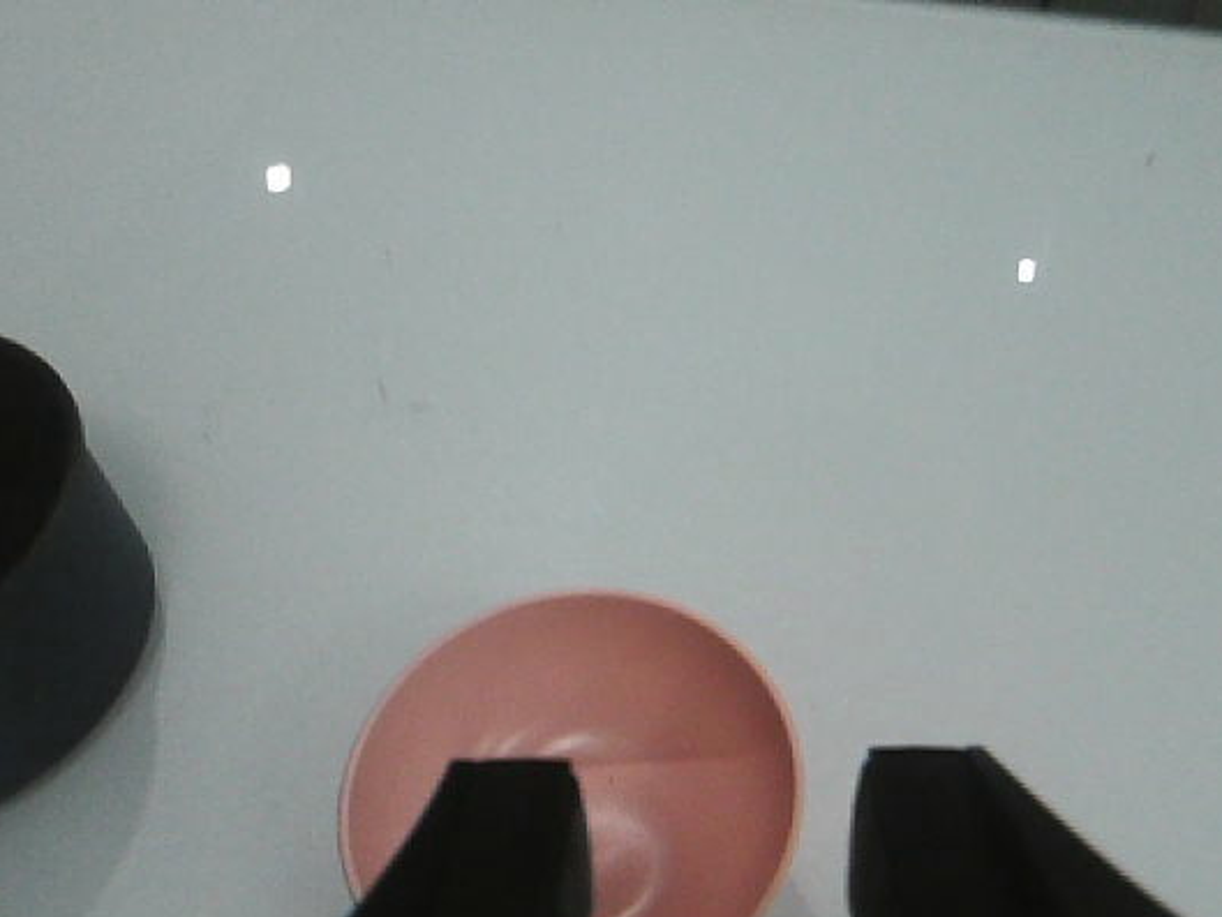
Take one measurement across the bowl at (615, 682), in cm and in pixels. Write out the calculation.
Physical size ≈ 13.1 cm
Edges: (396, 686), (778, 889)
Size in pixels = √((778 − 396)² + (889 − 686)²) = 433 px
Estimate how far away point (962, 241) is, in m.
0.58
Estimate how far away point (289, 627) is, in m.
0.44
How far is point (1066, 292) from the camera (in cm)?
55.7
